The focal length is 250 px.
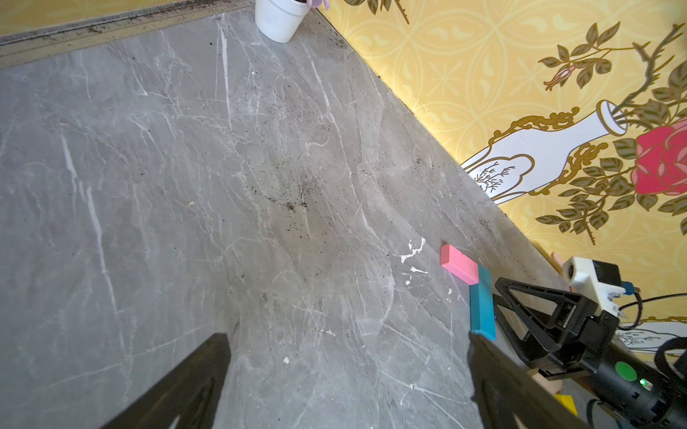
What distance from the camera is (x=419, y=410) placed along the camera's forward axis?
0.237m

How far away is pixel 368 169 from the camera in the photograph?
32.8cm

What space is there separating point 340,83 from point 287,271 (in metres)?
0.280

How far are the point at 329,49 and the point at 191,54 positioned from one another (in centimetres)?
21.3

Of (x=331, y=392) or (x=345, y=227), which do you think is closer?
(x=331, y=392)

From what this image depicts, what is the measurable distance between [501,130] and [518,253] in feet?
0.723

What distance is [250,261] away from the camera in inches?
8.09

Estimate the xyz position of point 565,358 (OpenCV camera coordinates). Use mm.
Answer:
(212, 128, 235)

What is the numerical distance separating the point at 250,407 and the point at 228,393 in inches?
0.71

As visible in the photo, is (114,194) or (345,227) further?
(345,227)

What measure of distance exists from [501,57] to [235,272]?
471 mm

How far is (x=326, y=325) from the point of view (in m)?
0.220

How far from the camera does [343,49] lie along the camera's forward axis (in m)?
0.407

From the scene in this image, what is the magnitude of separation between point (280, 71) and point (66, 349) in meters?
0.304

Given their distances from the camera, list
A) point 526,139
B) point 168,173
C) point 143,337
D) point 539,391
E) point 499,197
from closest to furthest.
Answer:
1. point 539,391
2. point 143,337
3. point 168,173
4. point 526,139
5. point 499,197

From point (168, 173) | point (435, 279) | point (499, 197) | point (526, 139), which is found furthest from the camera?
point (499, 197)

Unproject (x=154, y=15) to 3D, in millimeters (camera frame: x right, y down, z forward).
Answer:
(-228, -226, 291)

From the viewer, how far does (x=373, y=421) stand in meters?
0.211

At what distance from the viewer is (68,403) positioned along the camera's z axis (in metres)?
0.132

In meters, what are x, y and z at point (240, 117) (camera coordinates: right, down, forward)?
(-0.107, -0.094, 0.252)

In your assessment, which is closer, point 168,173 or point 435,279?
point 168,173

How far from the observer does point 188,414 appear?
0.082 metres

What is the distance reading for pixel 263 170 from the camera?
0.800ft
